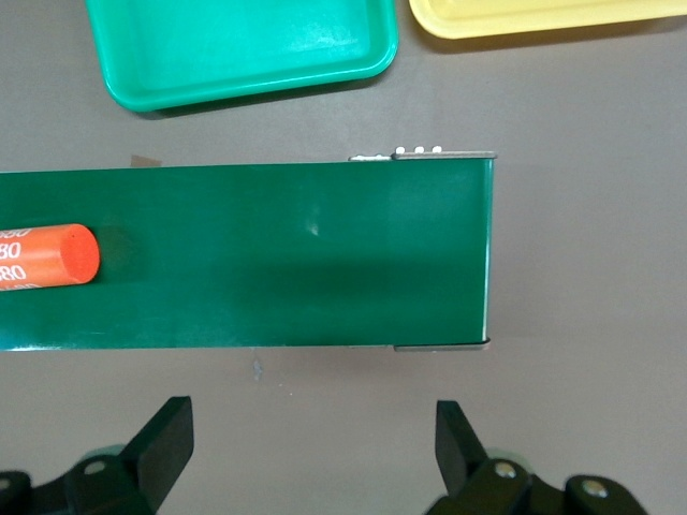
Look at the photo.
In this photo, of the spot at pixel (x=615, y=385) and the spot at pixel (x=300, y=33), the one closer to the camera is the spot at pixel (x=300, y=33).
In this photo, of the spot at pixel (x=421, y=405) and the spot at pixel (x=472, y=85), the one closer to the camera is the spot at pixel (x=472, y=85).
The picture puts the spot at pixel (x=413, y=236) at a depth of 0.327 m.
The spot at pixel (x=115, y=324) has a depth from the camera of 0.342 m.
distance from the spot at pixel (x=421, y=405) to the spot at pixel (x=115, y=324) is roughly 0.299 m
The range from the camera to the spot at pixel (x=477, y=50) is 0.364 m.
